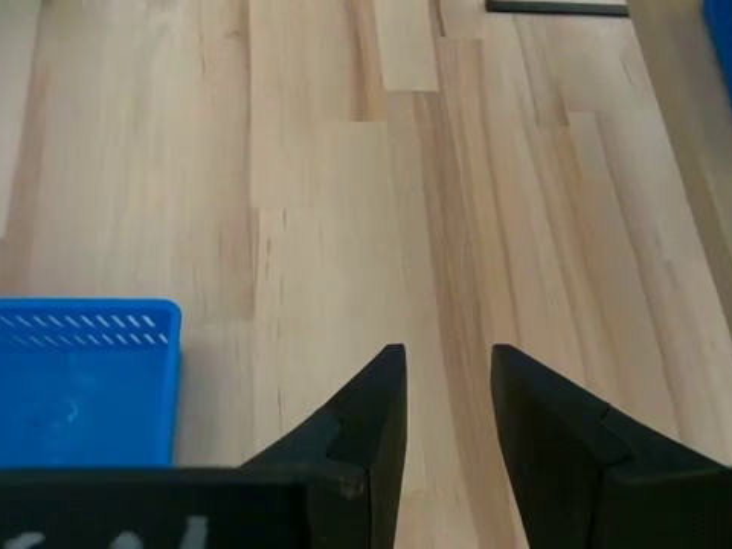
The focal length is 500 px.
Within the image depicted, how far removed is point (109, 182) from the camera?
32.0 centimetres

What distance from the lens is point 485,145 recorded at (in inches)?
13.71

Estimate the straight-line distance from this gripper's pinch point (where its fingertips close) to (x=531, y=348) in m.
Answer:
0.212

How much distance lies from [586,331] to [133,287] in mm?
277

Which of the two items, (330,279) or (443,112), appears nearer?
(330,279)

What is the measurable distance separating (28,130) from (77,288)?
0.114 m

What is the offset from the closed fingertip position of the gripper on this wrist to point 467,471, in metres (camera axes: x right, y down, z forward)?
(0.037, 0.092, 0.167)

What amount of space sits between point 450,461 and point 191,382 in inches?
5.94

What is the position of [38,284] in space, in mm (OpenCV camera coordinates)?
(-184, 6, 296)

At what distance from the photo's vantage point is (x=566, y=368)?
0.977ft

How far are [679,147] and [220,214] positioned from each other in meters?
0.252

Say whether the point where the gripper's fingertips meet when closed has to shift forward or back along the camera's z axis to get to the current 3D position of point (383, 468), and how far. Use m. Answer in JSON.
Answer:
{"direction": "back", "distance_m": 0.040}

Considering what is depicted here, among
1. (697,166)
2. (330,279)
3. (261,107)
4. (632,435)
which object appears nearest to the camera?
(632,435)

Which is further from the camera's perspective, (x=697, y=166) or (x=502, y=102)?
(x=502, y=102)

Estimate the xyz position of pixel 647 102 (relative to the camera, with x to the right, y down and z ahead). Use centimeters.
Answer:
(22.3, -13.6, 37.4)

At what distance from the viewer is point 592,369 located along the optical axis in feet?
0.980

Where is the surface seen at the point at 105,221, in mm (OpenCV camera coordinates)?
(-155, -32, 311)

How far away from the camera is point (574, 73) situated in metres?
0.378

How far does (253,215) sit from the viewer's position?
1.046 feet

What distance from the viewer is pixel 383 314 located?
0.991 ft

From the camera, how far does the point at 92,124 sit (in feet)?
1.092

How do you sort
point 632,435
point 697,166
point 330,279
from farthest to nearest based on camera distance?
1. point 330,279
2. point 697,166
3. point 632,435

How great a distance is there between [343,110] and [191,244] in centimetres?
13.8

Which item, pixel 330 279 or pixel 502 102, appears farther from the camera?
pixel 502 102

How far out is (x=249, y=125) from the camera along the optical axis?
341 mm

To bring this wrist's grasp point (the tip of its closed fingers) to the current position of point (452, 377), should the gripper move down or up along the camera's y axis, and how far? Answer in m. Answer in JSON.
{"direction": "down", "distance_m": 0.042}

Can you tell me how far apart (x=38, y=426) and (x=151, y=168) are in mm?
159
